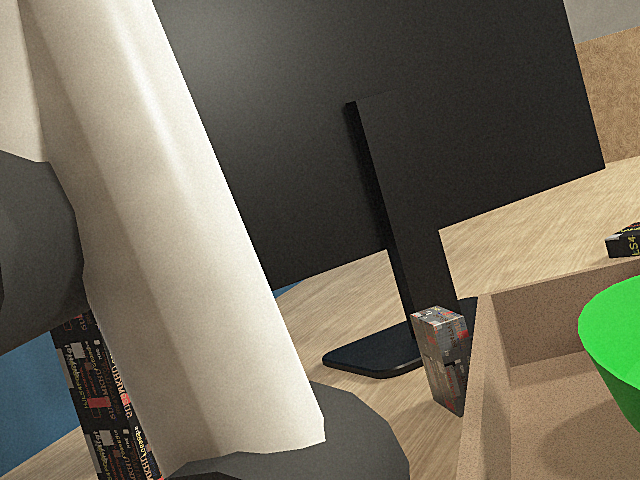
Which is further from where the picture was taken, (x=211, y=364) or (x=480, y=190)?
(x=480, y=190)

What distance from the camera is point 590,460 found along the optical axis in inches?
28.84

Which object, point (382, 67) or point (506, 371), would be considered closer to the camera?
point (506, 371)

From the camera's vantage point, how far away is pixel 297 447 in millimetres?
498

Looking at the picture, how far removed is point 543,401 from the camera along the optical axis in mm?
878

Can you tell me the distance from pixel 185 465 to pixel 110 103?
0.168 metres

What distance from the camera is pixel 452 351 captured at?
2.959 feet

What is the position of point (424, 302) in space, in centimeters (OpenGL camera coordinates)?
(11.4, -6.8, -116.1)

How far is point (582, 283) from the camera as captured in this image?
0.972m

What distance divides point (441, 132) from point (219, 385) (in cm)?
76.3

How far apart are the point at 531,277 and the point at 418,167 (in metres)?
0.290

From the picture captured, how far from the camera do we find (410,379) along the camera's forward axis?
1.064 meters

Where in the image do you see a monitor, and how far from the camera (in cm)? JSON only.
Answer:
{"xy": [382, 132], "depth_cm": 114.0}

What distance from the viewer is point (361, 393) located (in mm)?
1066

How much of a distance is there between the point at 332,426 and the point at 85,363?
0.353m

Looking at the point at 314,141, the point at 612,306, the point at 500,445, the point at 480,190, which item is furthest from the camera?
the point at 480,190

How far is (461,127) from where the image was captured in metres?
1.213

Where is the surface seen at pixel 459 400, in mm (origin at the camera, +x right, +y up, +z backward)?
(119, -137, -906)
